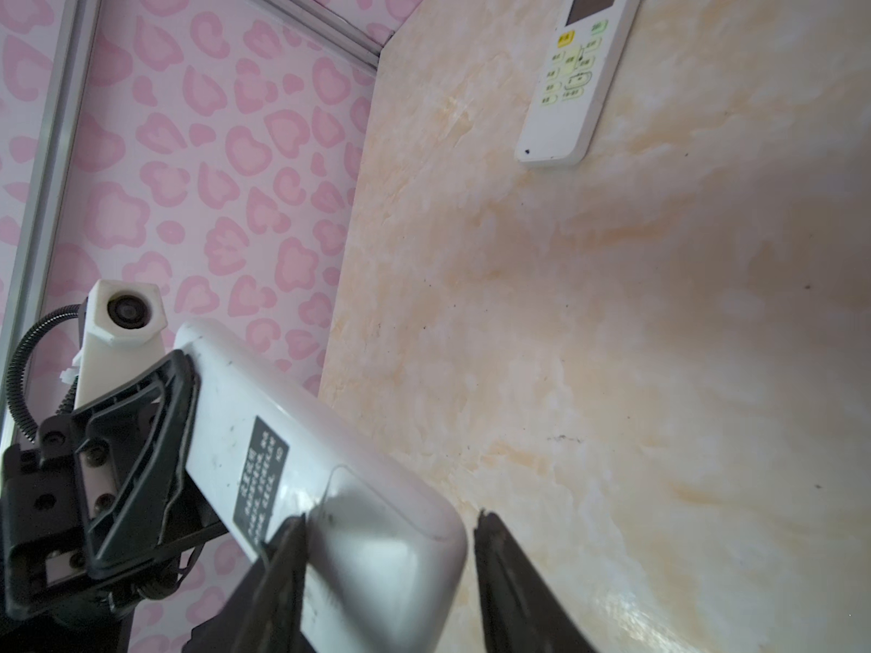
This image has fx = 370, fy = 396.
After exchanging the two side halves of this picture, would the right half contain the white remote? no
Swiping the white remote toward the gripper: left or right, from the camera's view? left
